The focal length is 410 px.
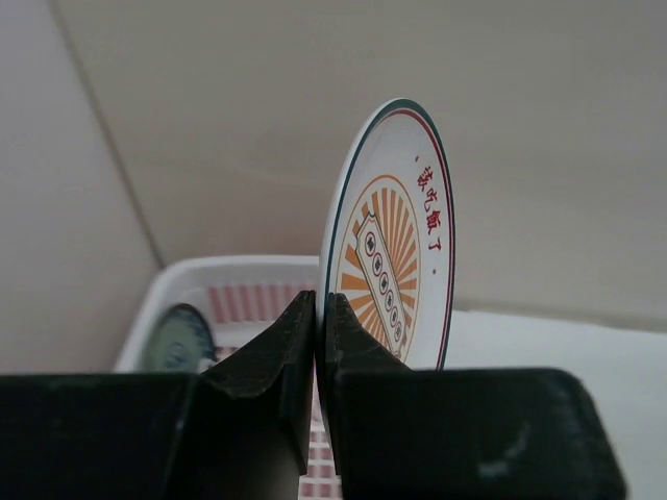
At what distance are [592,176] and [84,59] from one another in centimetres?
60.7

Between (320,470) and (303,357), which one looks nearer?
(303,357)

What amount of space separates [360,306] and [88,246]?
0.49m

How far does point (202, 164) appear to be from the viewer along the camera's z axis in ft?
1.79

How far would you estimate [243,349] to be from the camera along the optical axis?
9.1 centimetres

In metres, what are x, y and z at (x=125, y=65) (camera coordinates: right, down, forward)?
(-0.242, -0.219, 0.462)

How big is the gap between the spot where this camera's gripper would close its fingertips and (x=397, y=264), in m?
0.07

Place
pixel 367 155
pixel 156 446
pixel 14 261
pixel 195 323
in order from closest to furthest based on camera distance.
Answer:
pixel 156 446
pixel 367 155
pixel 14 261
pixel 195 323

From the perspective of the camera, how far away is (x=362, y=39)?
40.8 cm

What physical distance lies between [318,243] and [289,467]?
1.791ft

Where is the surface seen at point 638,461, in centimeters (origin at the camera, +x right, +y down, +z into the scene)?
(37.3, 25.5, 49.9)

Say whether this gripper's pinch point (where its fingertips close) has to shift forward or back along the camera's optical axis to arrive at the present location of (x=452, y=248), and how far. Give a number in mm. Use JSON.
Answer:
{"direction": "forward", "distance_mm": 119}

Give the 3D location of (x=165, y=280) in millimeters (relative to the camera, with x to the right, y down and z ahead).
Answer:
(-209, 30, 497)

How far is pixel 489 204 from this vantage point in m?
0.52

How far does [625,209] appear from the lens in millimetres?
501

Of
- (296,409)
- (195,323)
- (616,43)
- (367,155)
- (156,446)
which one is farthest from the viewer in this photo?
(195,323)

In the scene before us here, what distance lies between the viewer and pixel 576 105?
1.388 ft

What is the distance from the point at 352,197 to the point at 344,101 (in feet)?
1.09

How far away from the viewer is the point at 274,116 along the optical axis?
48.1 cm

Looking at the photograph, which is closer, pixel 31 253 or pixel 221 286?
pixel 31 253

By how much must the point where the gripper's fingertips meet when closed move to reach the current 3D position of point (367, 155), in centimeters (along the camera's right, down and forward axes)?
(1.9, -5.7, 1.8)

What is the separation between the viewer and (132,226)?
0.62m

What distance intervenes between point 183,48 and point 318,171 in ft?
0.67

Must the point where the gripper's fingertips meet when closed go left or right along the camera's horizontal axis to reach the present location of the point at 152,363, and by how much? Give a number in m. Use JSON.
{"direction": "left", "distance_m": 0.192}

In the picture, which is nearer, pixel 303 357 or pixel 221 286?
pixel 303 357

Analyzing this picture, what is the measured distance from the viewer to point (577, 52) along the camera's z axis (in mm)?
389

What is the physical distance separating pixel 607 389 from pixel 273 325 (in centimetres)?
63.0
